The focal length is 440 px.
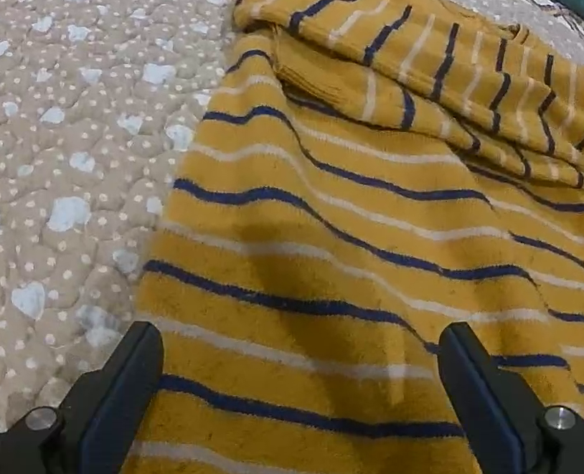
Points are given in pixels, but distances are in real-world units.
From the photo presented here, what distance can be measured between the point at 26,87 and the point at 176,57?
0.082 meters

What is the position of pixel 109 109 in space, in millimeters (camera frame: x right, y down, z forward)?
(-85, -58, 186)

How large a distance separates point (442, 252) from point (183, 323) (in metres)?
0.118

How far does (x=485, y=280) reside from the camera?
0.589 feet

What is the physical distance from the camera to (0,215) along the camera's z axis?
141 millimetres

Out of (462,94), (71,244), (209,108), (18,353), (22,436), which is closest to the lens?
(22,436)

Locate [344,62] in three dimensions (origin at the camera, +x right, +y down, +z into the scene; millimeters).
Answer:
(28, -92, 220)

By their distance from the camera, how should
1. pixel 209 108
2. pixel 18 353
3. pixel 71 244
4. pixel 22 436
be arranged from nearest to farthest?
pixel 22 436 < pixel 18 353 < pixel 71 244 < pixel 209 108

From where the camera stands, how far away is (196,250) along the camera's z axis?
0.154 metres

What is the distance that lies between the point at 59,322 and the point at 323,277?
0.301 feet

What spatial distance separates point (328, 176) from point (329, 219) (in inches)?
1.08

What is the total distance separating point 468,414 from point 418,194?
13.3 cm

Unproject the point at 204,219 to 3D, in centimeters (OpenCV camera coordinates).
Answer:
(-3.3, -0.6, 16.2)

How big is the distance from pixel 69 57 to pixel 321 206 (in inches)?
5.97

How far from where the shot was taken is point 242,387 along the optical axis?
0.426 ft

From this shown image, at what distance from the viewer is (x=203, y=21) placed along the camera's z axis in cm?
24.2

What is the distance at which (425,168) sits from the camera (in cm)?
20.9

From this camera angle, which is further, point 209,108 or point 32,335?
point 209,108

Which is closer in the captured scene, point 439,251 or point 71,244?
point 71,244

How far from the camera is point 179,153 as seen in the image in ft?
0.609

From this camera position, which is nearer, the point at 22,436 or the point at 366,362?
the point at 22,436

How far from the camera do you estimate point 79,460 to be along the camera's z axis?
0.065 m

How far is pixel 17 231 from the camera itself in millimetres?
141
